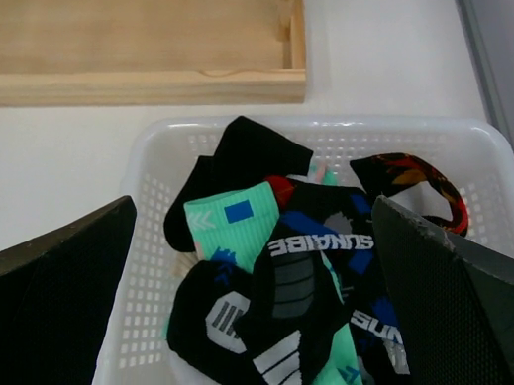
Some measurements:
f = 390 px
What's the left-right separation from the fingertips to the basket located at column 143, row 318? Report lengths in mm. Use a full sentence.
The arm's lateral step to align the jaws with the basket located at column 143, row 318 is 96 millimeters to the left.

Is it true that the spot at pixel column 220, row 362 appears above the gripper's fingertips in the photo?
No.

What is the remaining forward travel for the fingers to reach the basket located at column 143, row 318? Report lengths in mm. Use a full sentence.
The forward distance from the fingertips along the gripper's axis to the basket located at column 143, row 318 is 20 millimeters.

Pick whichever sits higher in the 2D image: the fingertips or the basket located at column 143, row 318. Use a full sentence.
The fingertips are higher in the 2D image.

